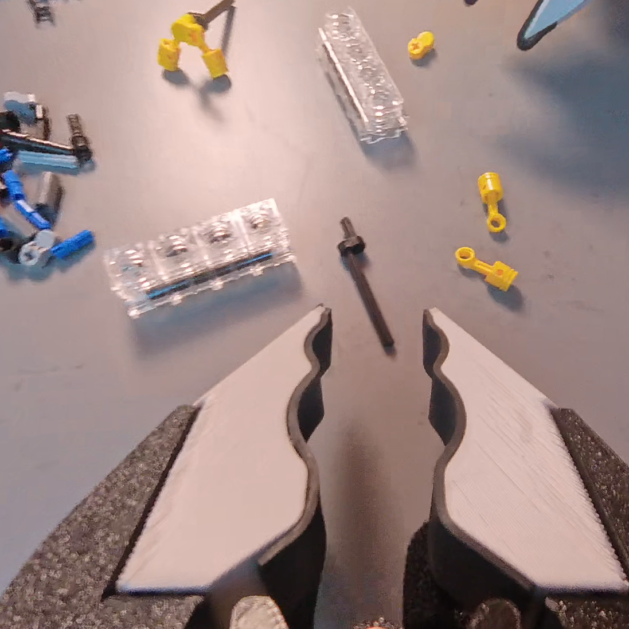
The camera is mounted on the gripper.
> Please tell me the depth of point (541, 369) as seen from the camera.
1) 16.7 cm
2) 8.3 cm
1
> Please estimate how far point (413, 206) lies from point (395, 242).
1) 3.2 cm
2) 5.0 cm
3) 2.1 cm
3
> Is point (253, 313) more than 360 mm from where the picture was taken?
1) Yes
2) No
2
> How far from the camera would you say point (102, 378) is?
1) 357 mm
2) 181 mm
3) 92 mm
2
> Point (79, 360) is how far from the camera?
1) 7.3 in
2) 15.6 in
1
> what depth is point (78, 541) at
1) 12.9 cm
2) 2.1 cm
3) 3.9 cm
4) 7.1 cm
4
